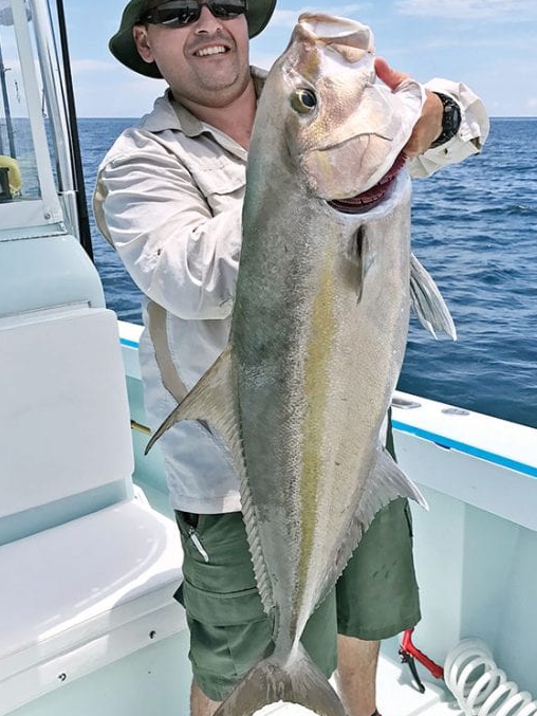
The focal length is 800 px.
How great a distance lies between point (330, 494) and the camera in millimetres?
1595

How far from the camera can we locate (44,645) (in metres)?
2.30

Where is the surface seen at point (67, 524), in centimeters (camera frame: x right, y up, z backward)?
(-76, -63, -307)

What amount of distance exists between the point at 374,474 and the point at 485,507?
1121mm

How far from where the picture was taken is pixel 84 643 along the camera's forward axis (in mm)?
2370

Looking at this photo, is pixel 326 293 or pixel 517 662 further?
pixel 517 662

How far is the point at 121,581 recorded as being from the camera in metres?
2.55

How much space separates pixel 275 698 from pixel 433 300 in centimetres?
97

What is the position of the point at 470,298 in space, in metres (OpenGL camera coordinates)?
(3.06, 0.90, -11.96)

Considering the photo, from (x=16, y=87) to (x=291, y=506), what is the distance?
7.87ft

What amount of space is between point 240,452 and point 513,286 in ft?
39.4

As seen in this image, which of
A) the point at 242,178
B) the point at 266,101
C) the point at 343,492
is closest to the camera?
the point at 266,101

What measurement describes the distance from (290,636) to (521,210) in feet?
71.9

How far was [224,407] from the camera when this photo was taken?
1.60 m

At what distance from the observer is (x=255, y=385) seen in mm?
1512

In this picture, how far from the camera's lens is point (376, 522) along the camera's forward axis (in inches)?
90.4

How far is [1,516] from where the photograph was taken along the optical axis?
2.94 meters

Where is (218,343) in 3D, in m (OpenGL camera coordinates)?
(-0.12, 0.04, -1.95)

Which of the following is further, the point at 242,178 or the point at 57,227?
the point at 57,227

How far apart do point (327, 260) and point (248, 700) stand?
1.05 metres

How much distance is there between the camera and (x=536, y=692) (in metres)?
2.76

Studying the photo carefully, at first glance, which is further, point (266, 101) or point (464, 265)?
point (464, 265)

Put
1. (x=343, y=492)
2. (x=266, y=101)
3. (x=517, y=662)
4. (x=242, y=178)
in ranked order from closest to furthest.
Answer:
(x=266, y=101) → (x=343, y=492) → (x=242, y=178) → (x=517, y=662)
